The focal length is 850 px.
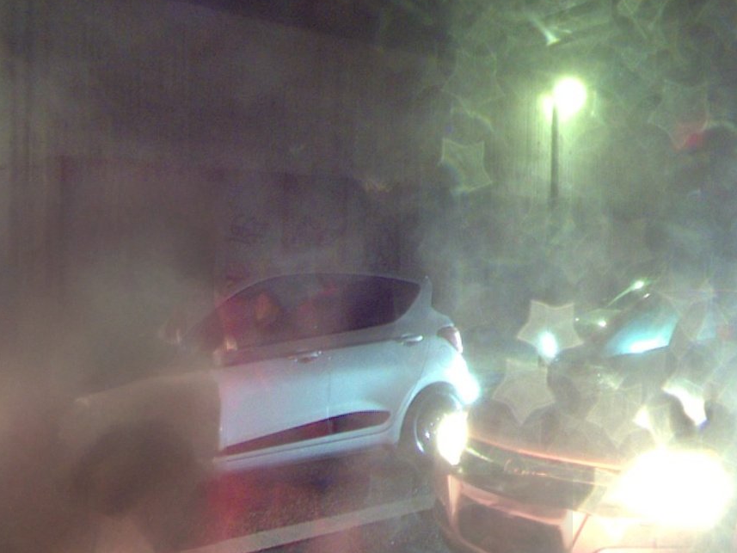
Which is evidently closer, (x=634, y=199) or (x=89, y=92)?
(x=89, y=92)

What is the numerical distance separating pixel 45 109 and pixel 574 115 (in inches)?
394

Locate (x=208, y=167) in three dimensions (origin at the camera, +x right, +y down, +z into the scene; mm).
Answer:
(-2183, -1455, 12072)

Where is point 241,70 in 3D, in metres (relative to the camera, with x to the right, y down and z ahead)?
(-1.77, -2.82, 12.32)

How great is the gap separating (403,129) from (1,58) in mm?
6092

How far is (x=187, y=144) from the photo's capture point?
11865 millimetres

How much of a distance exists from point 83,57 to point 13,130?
4.12 ft

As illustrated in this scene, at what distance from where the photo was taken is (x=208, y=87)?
39.5ft

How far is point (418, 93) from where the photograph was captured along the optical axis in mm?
14269

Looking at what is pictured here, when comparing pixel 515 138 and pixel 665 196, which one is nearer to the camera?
pixel 515 138

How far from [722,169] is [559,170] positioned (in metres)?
6.19

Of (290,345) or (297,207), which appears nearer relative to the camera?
(290,345)

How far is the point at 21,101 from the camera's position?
10.7m

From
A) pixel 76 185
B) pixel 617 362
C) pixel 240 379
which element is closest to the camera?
pixel 617 362

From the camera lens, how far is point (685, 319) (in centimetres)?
544

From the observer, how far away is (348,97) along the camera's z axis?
44.1 ft

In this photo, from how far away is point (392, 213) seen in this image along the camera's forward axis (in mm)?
14022

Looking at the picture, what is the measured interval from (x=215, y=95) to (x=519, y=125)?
6171mm

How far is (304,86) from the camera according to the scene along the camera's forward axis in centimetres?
1294

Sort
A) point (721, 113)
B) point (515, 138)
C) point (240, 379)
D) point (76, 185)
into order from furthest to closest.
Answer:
point (721, 113), point (515, 138), point (76, 185), point (240, 379)

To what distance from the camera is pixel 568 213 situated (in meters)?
16.7

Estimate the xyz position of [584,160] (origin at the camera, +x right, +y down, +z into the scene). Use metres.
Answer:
(4.37, -2.25, 16.85)

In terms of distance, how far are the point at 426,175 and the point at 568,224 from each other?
378 cm
